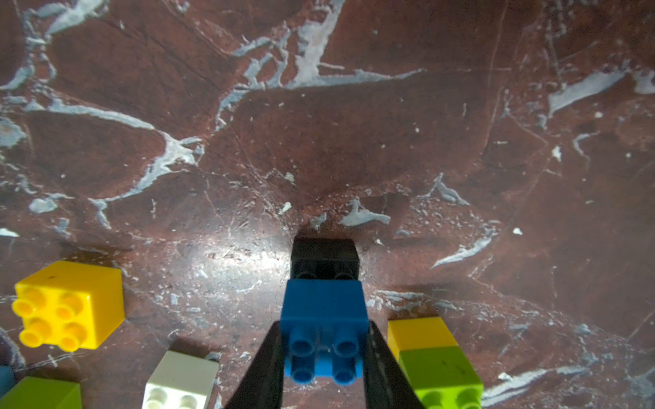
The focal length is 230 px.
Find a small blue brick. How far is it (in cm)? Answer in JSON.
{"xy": [324, 322], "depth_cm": 8.3}
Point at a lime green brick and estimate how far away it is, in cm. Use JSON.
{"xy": [447, 385], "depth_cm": 10.5}
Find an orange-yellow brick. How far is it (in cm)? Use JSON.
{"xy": [67, 304], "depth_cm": 10.5}
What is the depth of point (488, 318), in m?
0.140
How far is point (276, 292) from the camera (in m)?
0.130
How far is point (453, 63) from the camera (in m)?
0.100
